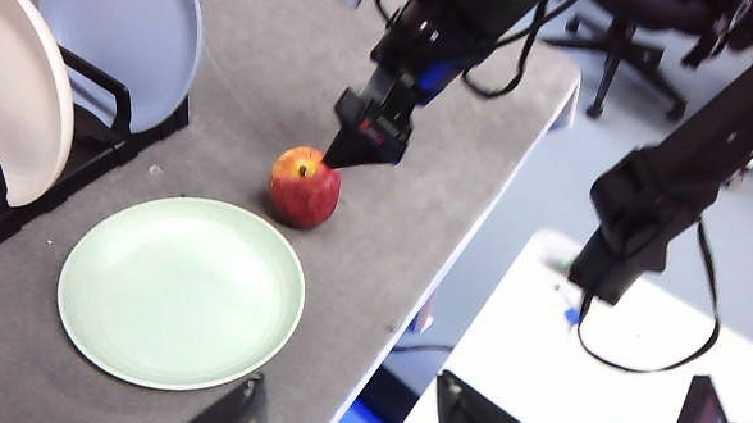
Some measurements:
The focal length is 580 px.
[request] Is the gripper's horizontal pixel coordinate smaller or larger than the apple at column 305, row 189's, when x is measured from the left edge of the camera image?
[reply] larger
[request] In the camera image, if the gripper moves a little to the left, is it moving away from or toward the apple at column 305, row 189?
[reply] toward
